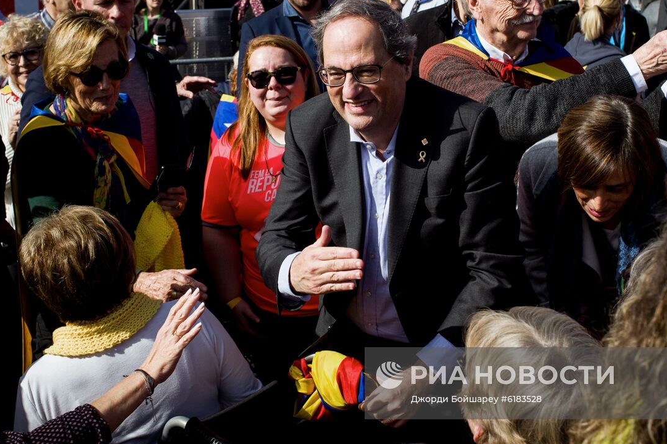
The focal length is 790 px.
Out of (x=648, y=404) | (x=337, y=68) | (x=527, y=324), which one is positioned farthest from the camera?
(x=337, y=68)

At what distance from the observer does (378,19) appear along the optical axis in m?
2.27

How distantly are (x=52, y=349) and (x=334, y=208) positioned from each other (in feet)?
2.96

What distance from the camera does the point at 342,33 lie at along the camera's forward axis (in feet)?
7.43

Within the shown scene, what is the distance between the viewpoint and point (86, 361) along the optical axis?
2.24 metres

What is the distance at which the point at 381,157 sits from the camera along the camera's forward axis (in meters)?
2.39

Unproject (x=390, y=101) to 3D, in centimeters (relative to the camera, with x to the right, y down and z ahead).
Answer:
(17, -35, 228)

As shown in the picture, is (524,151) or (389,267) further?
(524,151)

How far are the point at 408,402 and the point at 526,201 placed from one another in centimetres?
78

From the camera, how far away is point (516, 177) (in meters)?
2.76

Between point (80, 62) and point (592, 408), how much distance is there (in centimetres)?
238

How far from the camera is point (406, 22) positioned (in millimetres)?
4062

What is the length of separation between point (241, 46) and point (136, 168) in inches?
57.1

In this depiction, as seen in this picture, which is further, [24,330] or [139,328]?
[24,330]

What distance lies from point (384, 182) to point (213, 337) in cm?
70

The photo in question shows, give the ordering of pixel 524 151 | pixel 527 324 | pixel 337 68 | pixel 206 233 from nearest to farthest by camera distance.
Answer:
pixel 527 324, pixel 337 68, pixel 524 151, pixel 206 233

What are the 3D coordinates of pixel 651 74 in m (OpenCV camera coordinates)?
(0.99, -0.46, 2.39)

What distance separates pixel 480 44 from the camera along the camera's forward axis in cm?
290

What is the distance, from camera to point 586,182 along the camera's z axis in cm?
237

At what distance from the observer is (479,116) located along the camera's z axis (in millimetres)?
2246

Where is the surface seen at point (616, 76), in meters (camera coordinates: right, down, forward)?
(0.88, -0.45, 2.42)

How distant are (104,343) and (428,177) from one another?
1028mm

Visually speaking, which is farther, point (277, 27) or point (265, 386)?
point (277, 27)
